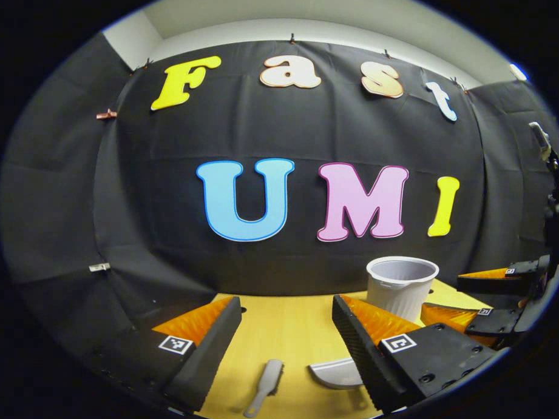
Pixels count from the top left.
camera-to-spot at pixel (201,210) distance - 0.562 m.
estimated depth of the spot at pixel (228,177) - 0.546 m.
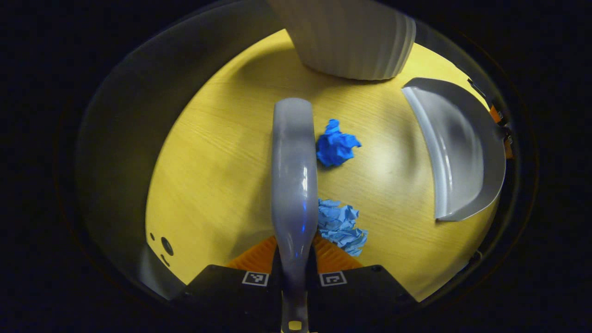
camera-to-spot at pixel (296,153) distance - 0.115 m.
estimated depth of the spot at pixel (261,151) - 0.166 m.
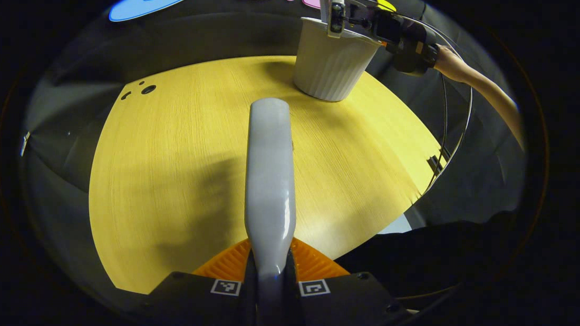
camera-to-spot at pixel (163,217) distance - 0.220 m.
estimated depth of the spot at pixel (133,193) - 0.221 m.
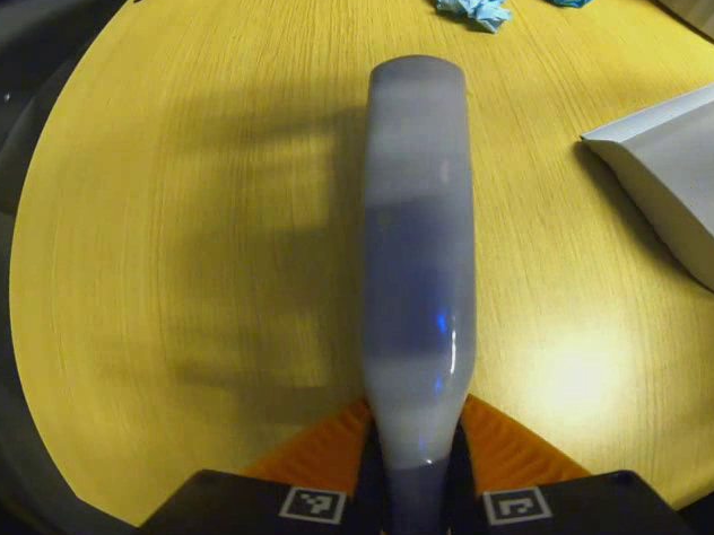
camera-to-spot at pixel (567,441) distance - 0.133 m.
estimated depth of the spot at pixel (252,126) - 0.185 m.
